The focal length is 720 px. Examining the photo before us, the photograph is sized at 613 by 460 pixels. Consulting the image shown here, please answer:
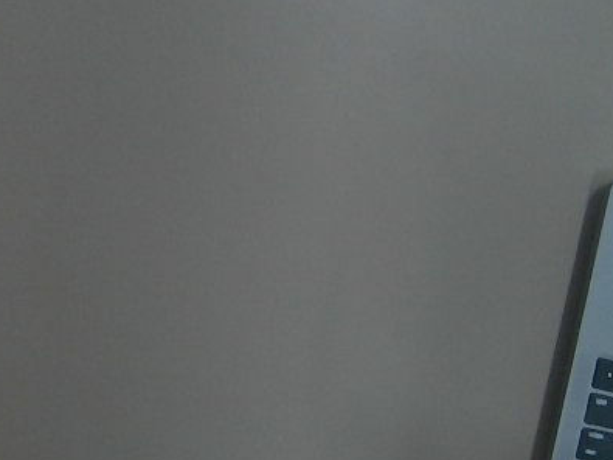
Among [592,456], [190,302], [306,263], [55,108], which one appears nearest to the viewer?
[55,108]

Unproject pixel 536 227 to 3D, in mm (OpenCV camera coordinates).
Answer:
(113, -1, 362)

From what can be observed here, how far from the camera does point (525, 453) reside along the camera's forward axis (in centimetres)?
35.9

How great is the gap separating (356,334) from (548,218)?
0.392ft

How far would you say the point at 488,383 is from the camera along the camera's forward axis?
1.147ft

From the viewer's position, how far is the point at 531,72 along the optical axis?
36.1 centimetres

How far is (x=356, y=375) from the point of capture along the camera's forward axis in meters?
0.321

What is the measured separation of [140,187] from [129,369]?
2.82 inches

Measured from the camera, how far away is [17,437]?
0.859ft

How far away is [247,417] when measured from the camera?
0.299 meters

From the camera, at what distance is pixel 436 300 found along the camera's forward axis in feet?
1.109

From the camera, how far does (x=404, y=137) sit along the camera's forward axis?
33.2 centimetres

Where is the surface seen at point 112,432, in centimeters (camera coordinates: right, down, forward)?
(-7.6, 8.0, 27.6)

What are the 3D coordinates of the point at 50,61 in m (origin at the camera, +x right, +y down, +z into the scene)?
(-0.095, -0.062, 0.269)

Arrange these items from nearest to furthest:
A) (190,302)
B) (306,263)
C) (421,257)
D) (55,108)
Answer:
(55,108) < (190,302) < (306,263) < (421,257)

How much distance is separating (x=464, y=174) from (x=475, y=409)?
112 mm

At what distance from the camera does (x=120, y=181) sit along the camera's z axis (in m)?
0.279

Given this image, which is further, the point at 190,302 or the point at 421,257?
the point at 421,257

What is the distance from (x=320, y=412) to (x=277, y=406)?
21 mm

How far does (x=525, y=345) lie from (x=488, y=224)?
6.4 cm

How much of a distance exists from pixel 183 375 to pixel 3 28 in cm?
14.6

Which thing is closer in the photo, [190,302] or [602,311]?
[190,302]

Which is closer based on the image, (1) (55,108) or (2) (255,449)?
(1) (55,108)
